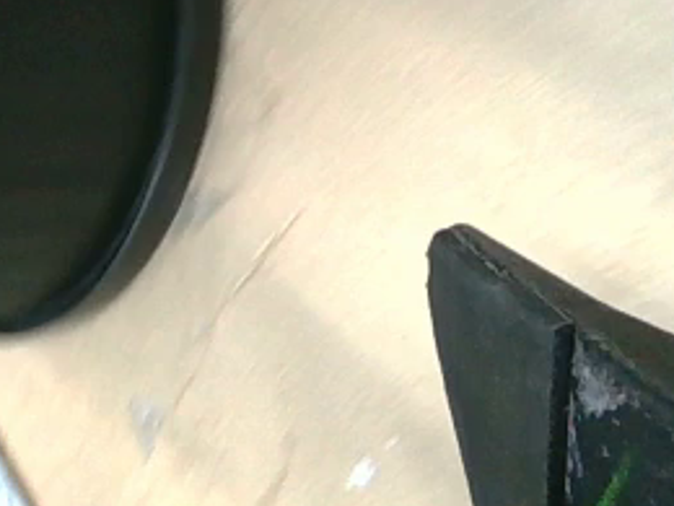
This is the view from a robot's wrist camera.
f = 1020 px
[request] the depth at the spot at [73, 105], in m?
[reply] 0.258m
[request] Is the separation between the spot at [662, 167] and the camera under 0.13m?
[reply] no
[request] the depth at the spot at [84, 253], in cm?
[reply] 29.1cm
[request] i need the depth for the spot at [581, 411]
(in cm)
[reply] 10.2cm
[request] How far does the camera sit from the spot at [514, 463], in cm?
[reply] 12.1cm
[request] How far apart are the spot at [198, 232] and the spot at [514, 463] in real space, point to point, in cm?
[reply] 17.6cm
